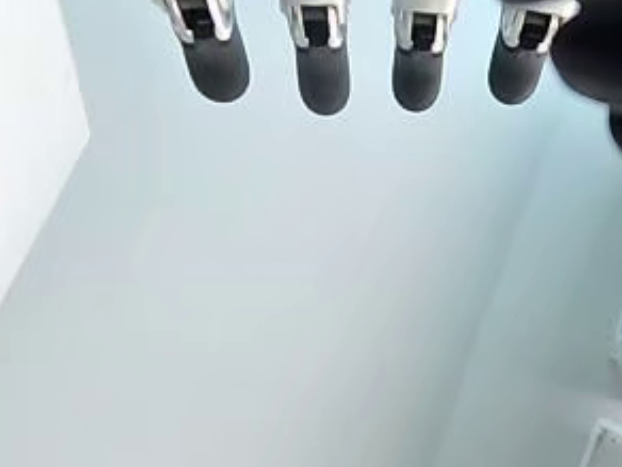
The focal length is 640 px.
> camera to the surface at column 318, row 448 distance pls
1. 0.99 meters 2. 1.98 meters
2. 1.98 meters
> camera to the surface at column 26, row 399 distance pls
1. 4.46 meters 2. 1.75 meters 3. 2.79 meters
2. 1.75 meters
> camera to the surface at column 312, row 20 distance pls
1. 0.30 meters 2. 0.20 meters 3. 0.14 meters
3. 0.14 meters
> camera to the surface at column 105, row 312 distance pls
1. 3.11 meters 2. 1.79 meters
2. 1.79 meters
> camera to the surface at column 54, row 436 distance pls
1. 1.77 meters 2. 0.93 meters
1. 1.77 meters
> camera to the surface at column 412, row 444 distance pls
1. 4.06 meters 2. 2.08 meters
2. 2.08 meters
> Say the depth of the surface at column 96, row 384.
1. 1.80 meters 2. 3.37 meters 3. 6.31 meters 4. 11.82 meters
1. 1.80 meters
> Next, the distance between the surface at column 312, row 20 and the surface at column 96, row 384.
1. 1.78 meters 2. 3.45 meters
1. 1.78 meters
